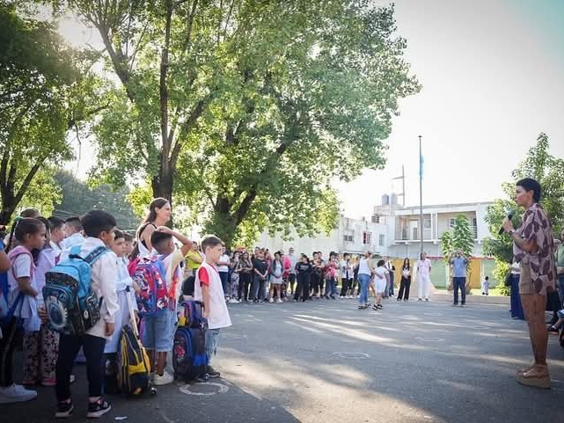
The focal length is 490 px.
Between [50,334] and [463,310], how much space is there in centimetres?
1438

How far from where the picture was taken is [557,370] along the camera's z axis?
6.42 metres

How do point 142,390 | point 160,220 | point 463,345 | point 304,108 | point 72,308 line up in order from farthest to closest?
point 304,108 → point 463,345 → point 160,220 → point 142,390 → point 72,308

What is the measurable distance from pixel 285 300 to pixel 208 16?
12392 millimetres

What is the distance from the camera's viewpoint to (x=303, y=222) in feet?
83.0

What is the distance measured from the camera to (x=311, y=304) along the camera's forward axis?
1886 centimetres

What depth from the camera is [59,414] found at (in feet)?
14.3

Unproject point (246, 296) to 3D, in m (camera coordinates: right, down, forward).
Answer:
(-1.42, 3.44, 19.65)

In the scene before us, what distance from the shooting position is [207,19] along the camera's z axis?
66.5ft

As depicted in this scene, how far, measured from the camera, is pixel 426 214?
60075 millimetres

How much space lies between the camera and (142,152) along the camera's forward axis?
760 inches

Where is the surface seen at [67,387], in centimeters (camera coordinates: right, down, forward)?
(-193, 158, 441)

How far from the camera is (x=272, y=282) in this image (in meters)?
20.4

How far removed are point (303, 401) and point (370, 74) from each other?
844 inches

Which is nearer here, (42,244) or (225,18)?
(42,244)

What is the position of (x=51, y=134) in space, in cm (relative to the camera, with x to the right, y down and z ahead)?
(-867, -288, 1845)

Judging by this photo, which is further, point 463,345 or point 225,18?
point 225,18

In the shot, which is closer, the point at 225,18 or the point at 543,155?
the point at 225,18

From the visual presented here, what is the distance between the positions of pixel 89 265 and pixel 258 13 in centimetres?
1697

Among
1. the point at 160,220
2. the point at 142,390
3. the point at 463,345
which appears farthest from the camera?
the point at 463,345

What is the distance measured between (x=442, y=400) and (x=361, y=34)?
68.6 ft

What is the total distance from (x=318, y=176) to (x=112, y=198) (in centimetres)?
4738

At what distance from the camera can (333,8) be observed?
21.4m
